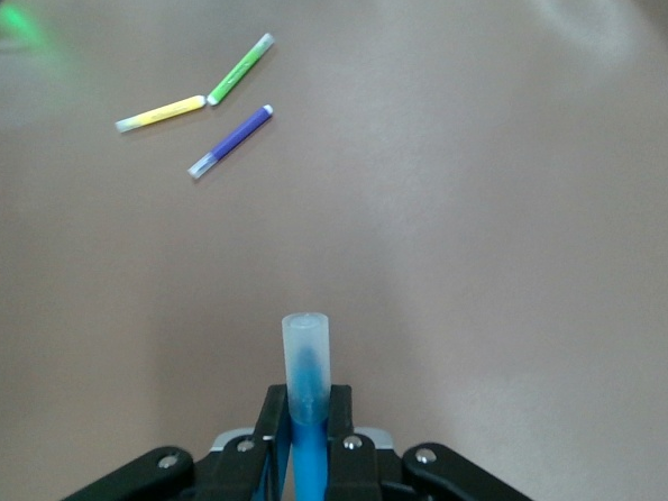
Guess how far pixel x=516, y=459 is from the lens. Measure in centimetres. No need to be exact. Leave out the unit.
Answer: 35
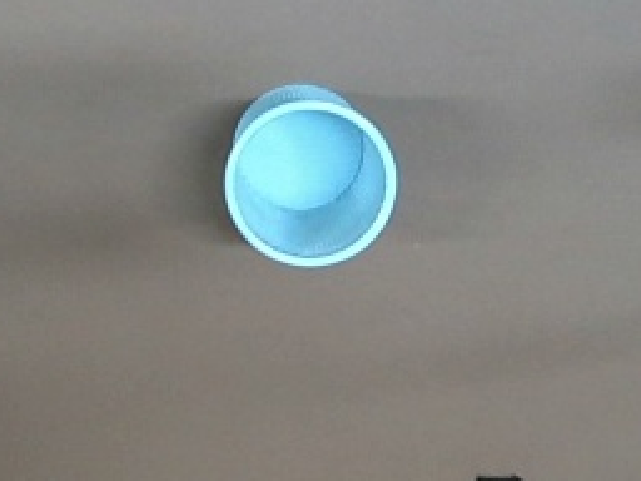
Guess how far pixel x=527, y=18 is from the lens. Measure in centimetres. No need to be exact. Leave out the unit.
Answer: 59
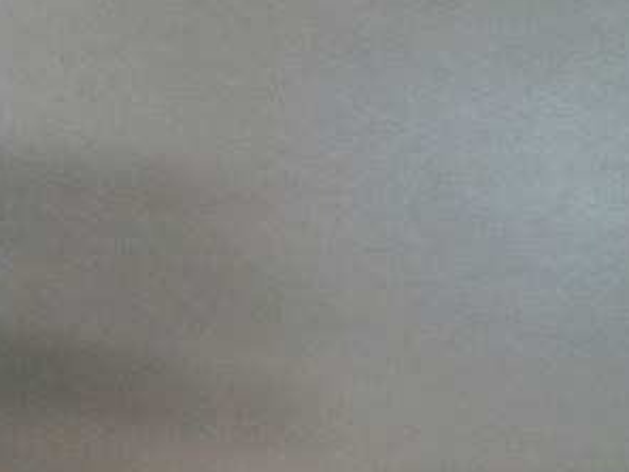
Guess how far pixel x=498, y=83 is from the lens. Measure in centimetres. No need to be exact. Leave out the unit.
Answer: 34
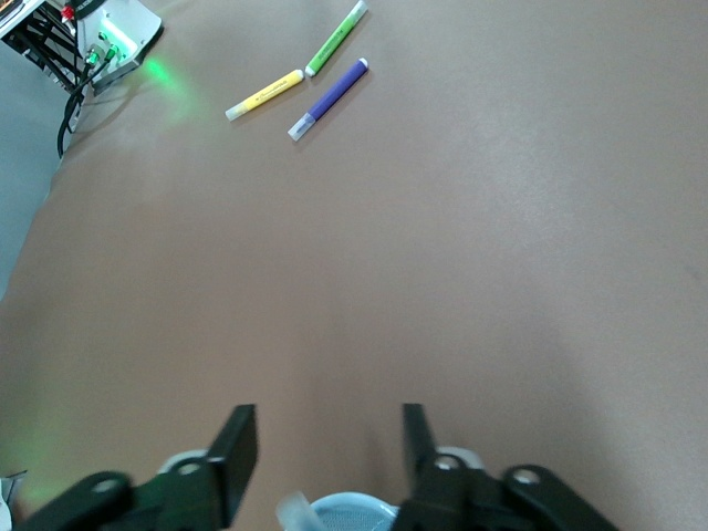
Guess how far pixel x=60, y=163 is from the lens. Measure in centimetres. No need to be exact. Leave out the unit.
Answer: 91
